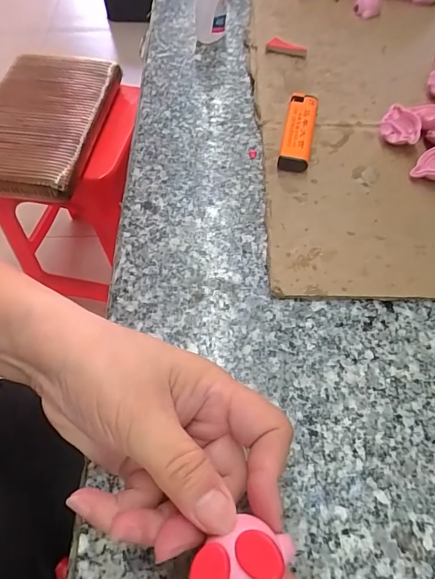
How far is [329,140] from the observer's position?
31.8 centimetres

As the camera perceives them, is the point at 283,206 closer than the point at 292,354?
No

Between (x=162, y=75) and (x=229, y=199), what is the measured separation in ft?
0.561

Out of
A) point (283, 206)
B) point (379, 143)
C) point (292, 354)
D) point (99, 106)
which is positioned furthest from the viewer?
point (99, 106)

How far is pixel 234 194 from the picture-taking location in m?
0.295

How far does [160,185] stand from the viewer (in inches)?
11.80

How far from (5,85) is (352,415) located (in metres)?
0.857

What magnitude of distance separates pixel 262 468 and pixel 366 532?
7.6cm

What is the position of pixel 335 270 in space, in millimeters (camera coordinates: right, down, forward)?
(77, -12, 254)

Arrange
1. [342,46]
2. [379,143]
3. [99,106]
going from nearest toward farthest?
[379,143] → [342,46] → [99,106]

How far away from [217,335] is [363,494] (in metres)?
0.113

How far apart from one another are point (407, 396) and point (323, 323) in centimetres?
6.1

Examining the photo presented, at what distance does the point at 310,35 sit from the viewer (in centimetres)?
40.1

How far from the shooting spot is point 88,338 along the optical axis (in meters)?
0.175

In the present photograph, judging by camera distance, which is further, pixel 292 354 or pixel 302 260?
pixel 302 260

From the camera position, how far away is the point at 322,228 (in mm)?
274

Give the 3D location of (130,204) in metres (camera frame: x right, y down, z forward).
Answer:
(-0.065, -0.064, 0.290)

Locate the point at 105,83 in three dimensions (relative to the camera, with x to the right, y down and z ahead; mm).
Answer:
(-219, -405, 761)

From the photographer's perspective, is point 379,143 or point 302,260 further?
point 379,143

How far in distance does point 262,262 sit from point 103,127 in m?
0.598

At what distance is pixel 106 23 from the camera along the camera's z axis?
2.132 meters

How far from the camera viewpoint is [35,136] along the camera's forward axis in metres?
0.684

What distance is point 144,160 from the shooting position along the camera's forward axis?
31.5cm
